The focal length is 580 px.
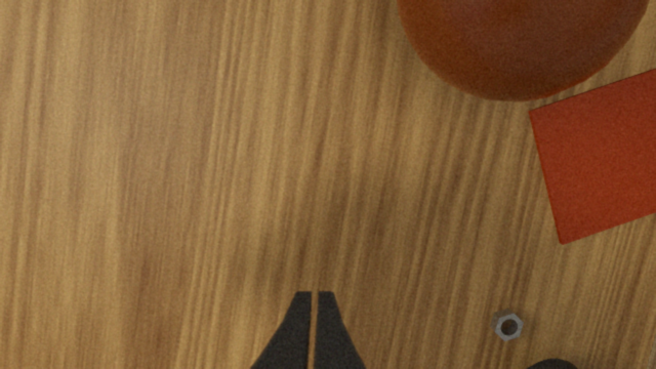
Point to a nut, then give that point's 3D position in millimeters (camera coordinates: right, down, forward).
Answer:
[511, 329], at (68, 53, 212)

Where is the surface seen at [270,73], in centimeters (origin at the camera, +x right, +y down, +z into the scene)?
(-1.9, -3.6, 18.7)

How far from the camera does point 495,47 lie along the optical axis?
13.7 centimetres

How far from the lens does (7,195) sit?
0.606ft

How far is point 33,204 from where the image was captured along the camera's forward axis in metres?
0.186

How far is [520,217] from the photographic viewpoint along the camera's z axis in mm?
207

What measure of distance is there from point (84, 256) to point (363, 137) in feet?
0.332

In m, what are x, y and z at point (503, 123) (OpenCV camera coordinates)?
(0.061, -0.021, 0.200)

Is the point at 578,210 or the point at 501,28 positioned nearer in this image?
the point at 501,28

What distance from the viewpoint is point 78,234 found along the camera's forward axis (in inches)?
7.46

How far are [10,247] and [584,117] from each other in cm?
19.8

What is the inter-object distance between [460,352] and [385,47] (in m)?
0.114

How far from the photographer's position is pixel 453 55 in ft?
0.478

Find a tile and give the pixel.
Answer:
(599, 156)

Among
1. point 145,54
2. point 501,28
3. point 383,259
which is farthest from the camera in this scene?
point 383,259

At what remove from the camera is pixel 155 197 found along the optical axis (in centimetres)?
19.0

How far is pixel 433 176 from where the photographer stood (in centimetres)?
20.0

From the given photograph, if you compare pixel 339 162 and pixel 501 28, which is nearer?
pixel 501 28

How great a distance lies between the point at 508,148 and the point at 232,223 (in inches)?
3.92
